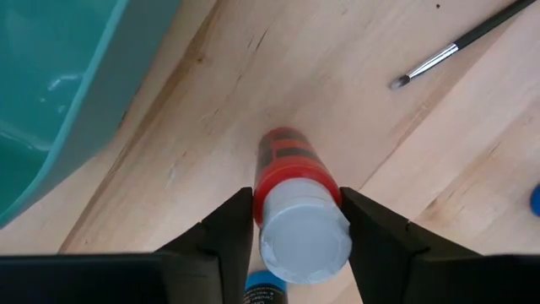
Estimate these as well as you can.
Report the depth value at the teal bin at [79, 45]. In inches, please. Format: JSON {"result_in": 6}
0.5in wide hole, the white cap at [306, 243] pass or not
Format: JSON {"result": false}
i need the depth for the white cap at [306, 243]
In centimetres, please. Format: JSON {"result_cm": 8}
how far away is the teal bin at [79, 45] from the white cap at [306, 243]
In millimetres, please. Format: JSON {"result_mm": 162}
